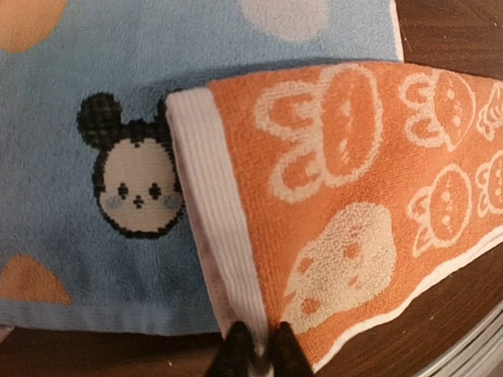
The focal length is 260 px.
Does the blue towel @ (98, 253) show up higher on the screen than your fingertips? yes
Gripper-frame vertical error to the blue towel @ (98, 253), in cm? up: 2.8
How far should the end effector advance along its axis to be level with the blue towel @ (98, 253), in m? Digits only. 0.010
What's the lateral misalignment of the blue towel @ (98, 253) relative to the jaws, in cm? left: 6.5
